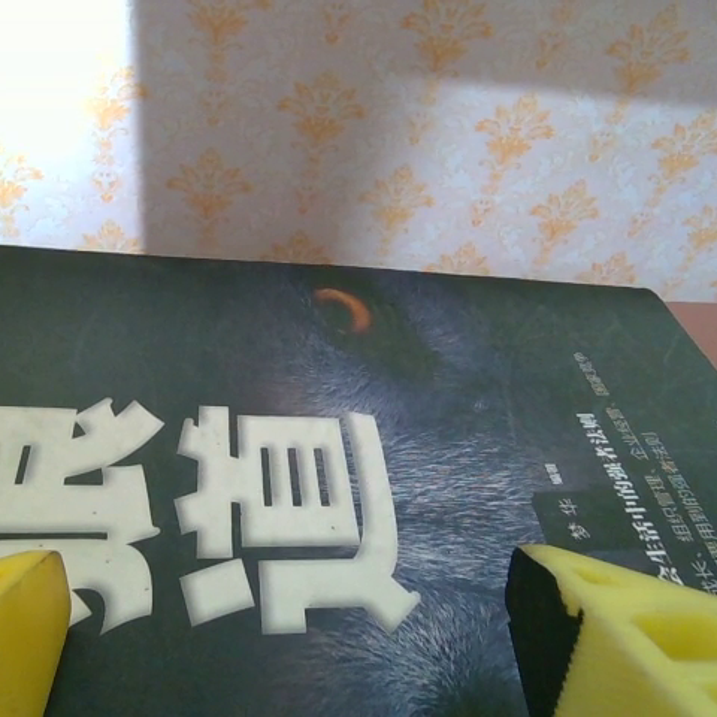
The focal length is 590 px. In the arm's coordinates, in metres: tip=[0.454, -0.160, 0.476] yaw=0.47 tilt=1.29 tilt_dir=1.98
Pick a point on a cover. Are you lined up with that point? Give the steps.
Cover: at (309, 389)
Going straight down, the gripper lands at: (280, 613)
Error right in the picture ~ 0.005 m
Error up in the picture ~ 0.052 m
Picture right, in the arm's axes = (cos(yaw), sin(yaw)) = (cos(0.47), sin(0.47)) = (0.892, 0.453)
Picture up, in the arm's axes = (-sin(yaw), cos(yaw)) = (-0.453, 0.892)
Move = error right * picture right + error up * picture up = 0.005 * (0.892, 0.453) + 0.052 * (-0.453, 0.892) = (-0.019, 0.049) m
Target = tip + move = (0.454, -0.160) + (-0.019, 0.049) = (0.435, -0.111) m
Length of the move = sqrt((-0.019)**2 + 0.049**2) = 0.053 m
Lined up (within 0.02 m)? 0.053 >= 0.02, so no
